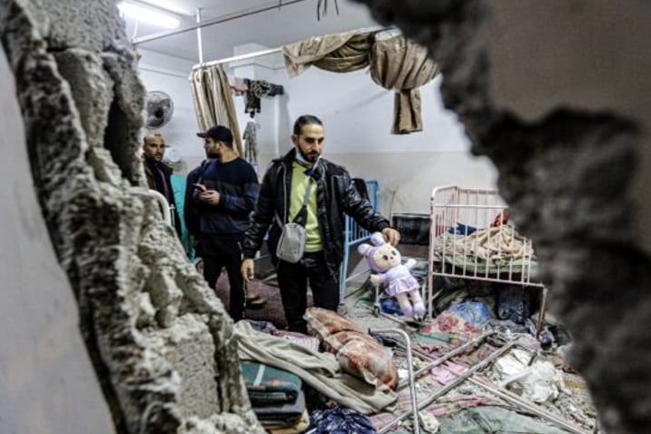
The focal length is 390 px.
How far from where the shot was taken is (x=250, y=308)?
3.32 metres

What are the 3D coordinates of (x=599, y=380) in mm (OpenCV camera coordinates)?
(185, 110, 255)

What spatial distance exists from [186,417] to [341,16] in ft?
13.4

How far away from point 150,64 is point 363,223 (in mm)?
4113

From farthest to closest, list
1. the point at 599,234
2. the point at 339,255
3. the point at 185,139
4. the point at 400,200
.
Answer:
the point at 185,139, the point at 400,200, the point at 339,255, the point at 599,234

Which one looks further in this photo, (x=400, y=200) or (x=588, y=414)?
(x=400, y=200)

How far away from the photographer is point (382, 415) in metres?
1.69

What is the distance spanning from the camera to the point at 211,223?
8.43ft

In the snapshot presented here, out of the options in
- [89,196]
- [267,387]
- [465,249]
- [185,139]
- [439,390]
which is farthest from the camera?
[185,139]

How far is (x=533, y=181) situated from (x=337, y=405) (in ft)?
5.45

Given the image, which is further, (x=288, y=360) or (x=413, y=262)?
(x=413, y=262)

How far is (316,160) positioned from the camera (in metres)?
2.20

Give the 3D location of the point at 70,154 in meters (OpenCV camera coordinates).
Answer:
(-0.34, -0.08, 0.54)

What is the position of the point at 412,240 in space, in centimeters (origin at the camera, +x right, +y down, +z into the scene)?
(88, 23, 390)

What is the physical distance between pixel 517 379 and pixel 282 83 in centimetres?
425

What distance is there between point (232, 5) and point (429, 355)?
3.46m

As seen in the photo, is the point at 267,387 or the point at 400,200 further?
the point at 400,200

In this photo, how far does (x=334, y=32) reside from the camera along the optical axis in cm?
436

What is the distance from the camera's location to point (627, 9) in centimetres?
25

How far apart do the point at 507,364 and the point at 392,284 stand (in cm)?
78

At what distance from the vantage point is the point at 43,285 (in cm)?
60

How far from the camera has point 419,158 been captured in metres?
4.18

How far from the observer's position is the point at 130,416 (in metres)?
0.51
